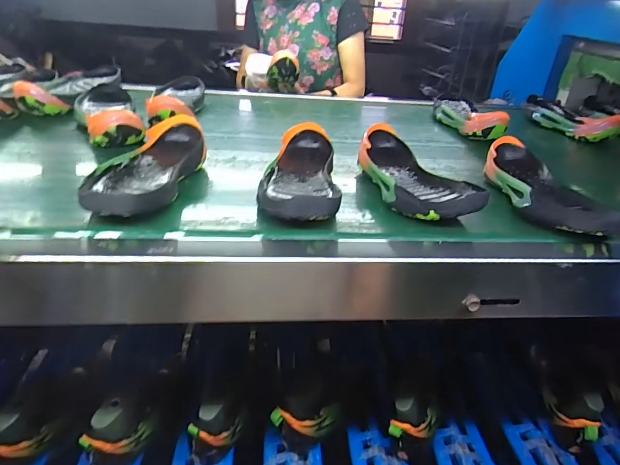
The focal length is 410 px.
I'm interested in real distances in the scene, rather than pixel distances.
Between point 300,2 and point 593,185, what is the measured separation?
103.6 centimetres

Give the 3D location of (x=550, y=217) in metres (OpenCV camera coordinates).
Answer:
(0.282, -0.017, 0.467)

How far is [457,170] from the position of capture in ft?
2.16

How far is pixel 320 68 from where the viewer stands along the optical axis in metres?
1.40

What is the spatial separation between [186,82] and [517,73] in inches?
42.31

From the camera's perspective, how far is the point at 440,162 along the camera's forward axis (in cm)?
68.2

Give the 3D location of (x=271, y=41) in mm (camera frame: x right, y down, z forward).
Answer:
(-129, -649, 1392)

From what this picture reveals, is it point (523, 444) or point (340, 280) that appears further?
point (340, 280)

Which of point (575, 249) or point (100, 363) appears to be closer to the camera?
point (575, 249)

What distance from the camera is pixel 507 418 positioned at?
2.440 feet

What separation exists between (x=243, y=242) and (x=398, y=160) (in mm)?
285

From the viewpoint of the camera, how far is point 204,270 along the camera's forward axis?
3.216 feet

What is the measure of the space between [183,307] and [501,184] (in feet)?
2.37

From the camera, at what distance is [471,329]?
2.590 feet

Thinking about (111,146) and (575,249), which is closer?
(575,249)

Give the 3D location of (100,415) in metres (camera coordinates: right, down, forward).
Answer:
(-0.290, 0.254, 0.580)

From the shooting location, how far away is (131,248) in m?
0.44

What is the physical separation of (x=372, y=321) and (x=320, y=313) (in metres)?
0.13

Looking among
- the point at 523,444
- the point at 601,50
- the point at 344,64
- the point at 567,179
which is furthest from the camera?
the point at 344,64

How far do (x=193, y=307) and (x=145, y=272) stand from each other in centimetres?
13.6

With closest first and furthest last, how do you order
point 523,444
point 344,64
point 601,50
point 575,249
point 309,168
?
point 575,249 → point 309,168 → point 523,444 → point 601,50 → point 344,64

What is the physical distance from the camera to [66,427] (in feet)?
2.17

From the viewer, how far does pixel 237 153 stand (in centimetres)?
65.4
